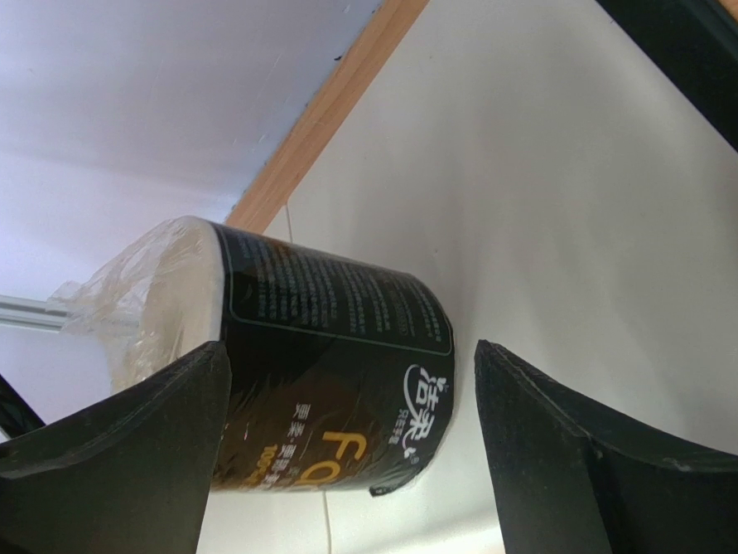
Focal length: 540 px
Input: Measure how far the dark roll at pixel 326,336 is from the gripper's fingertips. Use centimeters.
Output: 3.4 cm
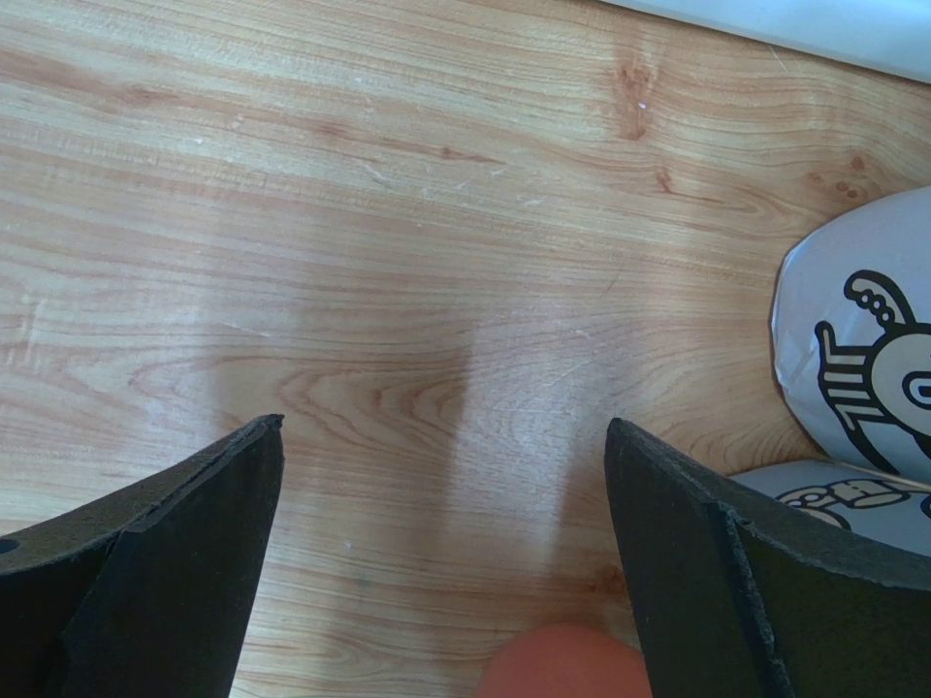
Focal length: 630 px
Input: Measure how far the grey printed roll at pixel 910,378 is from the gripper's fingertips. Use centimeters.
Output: 13.2 cm
